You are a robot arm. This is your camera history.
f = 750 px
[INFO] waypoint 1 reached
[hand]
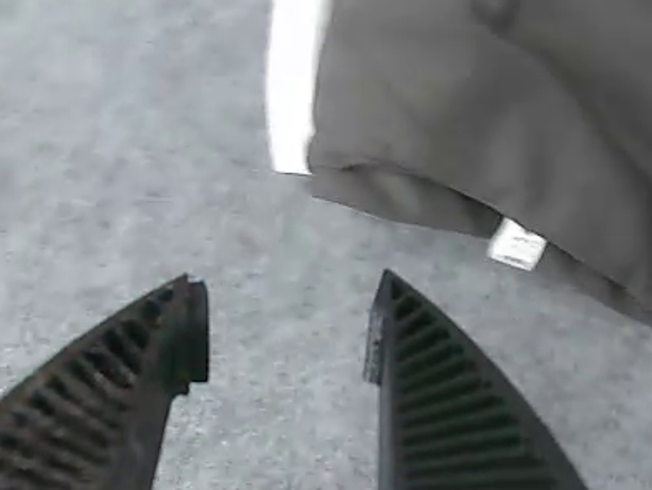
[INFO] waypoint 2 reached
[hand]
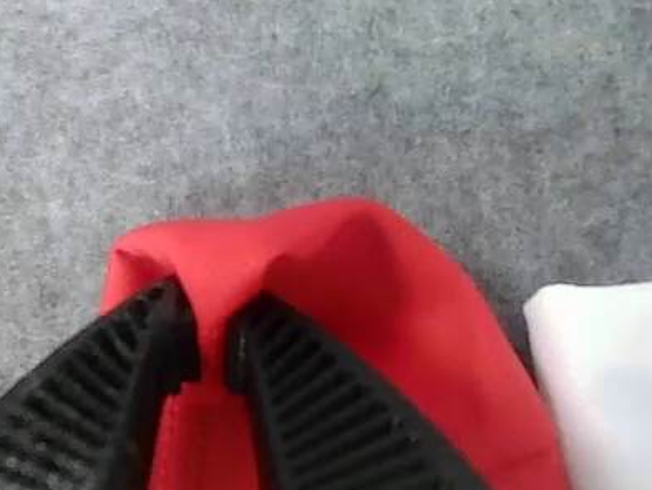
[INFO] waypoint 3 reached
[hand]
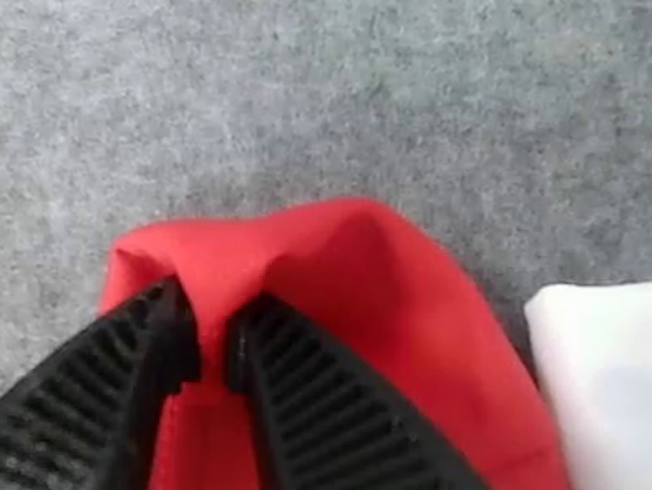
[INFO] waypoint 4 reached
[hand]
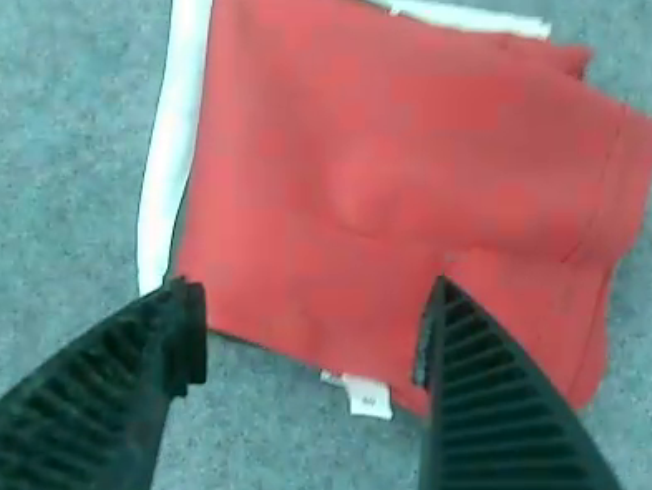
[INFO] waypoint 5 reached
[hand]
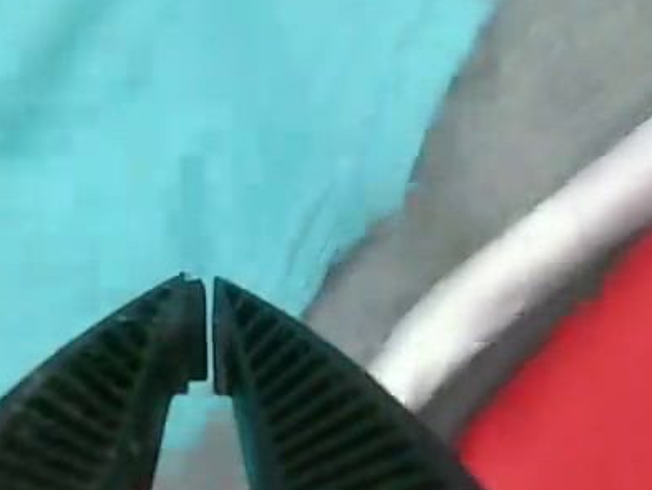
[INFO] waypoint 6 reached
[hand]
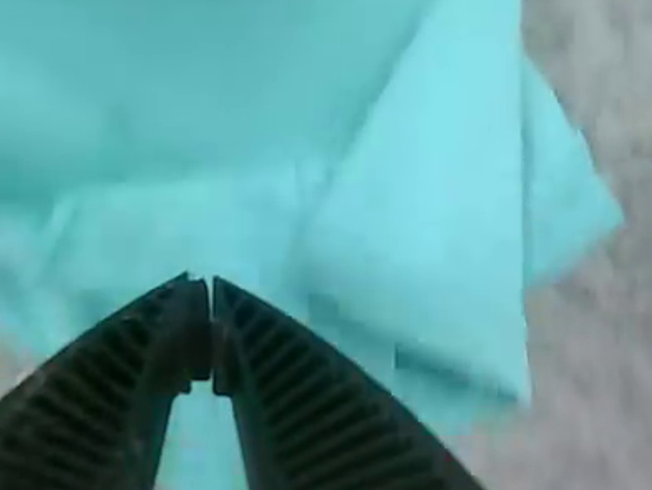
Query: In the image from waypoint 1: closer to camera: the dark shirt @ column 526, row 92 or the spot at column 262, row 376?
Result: The dark shirt @ column 526, row 92 is closest.
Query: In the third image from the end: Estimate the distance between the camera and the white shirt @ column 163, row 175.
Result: Maybe 29.8 cm.
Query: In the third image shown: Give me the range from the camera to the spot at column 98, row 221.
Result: It's about 14.9 cm away.
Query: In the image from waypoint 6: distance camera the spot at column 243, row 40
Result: 17.0 cm.
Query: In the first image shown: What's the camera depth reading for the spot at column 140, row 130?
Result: It's roughly 25.3 cm from the lens.
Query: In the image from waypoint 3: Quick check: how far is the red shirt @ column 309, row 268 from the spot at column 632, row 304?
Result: Around 5.4 cm, point to point.
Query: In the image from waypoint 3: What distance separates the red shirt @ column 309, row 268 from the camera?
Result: The depth is 12.8 cm.
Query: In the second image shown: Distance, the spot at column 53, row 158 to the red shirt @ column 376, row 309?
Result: Around 7.3 cm, point to point.
